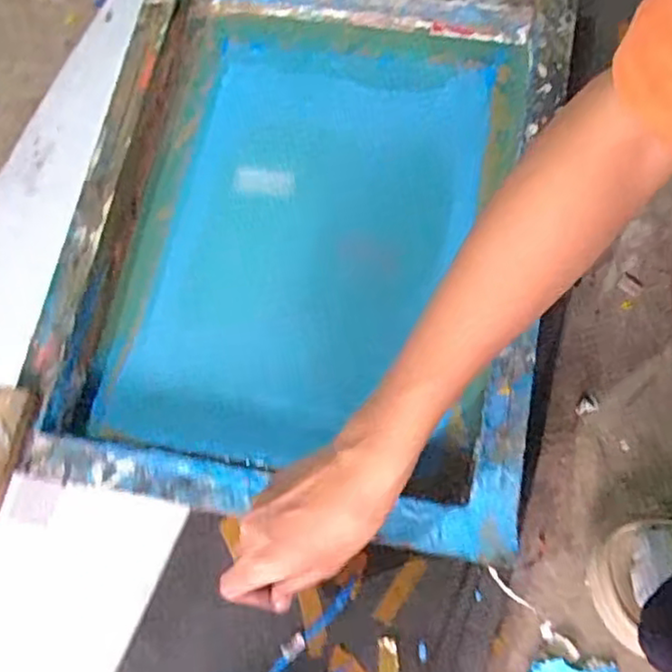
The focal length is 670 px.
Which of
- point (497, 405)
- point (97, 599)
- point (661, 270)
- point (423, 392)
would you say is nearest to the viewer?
point (423, 392)

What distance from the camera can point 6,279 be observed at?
22.80 inches

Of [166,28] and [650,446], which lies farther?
[166,28]

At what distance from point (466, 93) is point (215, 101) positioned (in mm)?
216

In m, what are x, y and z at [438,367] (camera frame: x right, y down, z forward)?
(0.052, 0.016, 0.331)

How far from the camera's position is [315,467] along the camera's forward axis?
36.5cm

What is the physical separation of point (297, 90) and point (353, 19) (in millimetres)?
77

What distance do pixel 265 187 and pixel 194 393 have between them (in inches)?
7.46

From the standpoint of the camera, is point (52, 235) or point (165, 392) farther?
point (52, 235)

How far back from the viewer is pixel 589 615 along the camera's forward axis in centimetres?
48.7

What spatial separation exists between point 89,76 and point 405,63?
0.282 meters

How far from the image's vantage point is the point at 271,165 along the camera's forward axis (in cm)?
58.6

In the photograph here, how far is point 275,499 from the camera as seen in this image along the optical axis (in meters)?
0.367

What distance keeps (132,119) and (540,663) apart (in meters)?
0.533

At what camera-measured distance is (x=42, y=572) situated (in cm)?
51.0

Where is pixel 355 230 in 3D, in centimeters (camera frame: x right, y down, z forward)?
(1.8, -8.7, 56.2)

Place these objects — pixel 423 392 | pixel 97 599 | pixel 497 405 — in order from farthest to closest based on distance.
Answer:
pixel 97 599
pixel 497 405
pixel 423 392

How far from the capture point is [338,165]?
0.579 metres

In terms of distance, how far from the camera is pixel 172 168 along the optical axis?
0.582 metres

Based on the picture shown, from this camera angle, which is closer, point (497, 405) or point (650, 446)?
point (497, 405)

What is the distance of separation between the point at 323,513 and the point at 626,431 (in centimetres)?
30.9

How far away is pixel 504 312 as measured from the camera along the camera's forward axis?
0.325 meters

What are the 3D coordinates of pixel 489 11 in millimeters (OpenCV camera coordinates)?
(128, -266, 553)
